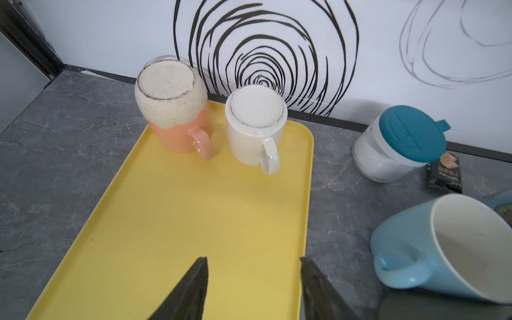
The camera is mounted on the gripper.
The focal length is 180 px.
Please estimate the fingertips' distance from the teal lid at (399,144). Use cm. about 24.0 cm
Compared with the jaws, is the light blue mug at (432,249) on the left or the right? right
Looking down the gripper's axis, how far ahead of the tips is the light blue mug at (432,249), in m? about 0.042 m
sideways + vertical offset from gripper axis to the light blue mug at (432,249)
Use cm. 15.4 cm to the right, 4.2 cm down
